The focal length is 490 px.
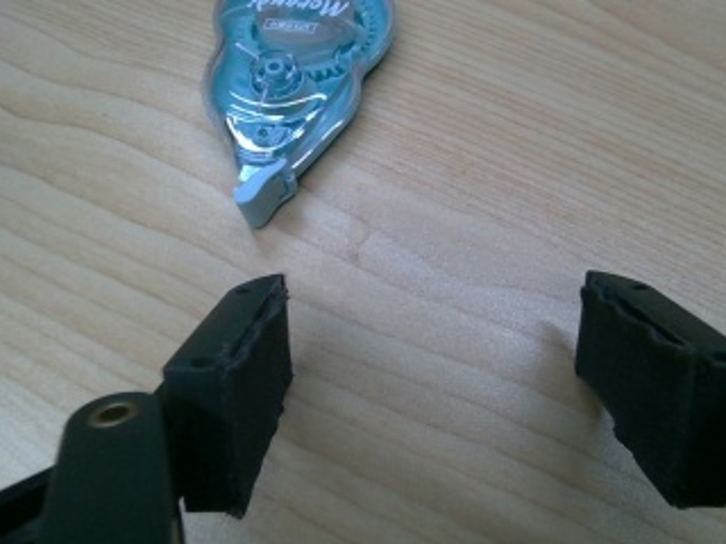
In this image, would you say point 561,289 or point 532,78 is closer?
point 561,289

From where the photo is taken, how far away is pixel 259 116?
122 mm

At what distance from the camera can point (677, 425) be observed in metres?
0.064

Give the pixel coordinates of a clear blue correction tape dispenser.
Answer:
(291, 85)

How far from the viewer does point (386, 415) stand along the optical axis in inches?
4.04

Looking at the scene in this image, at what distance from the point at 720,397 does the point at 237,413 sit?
0.207 feet

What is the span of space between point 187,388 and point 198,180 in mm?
80

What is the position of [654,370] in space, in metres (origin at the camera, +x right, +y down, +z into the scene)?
(0.042, 0.014, 0.068)

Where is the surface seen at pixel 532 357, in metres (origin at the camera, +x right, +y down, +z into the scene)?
(0.037, 0.019, 0.106)

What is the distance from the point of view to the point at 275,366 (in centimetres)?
8.3

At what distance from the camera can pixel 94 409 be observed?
65 millimetres

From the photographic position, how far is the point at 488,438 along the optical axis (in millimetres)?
100

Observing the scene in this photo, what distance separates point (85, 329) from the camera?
11.5cm

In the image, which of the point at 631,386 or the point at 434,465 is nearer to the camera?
the point at 631,386

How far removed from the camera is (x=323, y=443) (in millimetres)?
101

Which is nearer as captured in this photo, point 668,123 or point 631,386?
point 631,386

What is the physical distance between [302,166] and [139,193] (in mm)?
44

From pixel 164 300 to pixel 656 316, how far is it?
101mm
